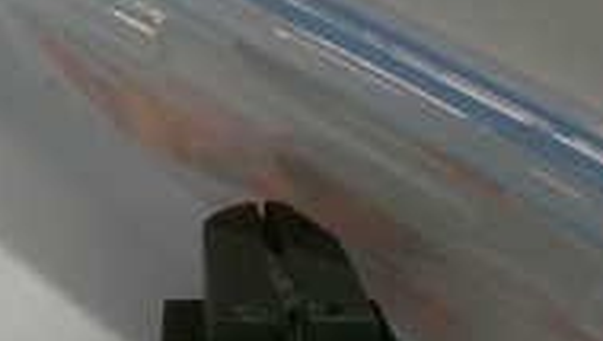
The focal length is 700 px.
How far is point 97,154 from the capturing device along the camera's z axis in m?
0.161

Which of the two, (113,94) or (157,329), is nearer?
(157,329)

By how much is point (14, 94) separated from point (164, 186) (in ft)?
0.157

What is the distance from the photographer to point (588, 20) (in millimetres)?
221

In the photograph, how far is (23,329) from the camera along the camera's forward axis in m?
0.137

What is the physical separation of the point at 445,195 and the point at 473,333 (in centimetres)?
2.9

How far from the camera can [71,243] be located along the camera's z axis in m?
0.148

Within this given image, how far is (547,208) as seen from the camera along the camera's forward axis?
0.480ft

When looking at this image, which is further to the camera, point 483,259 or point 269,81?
point 269,81

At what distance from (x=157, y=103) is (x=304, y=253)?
3.37 inches

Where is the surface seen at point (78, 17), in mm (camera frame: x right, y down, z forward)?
(-57, -39, 174)

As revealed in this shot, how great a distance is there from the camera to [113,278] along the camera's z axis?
0.145 m

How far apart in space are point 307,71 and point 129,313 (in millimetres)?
69

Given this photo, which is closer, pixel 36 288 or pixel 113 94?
pixel 36 288

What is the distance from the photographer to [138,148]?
16.3 cm

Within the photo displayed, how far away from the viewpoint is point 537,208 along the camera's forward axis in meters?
0.146

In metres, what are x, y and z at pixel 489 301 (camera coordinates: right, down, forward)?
(0.038, 0.027, 0.146)

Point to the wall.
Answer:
(422, 129)
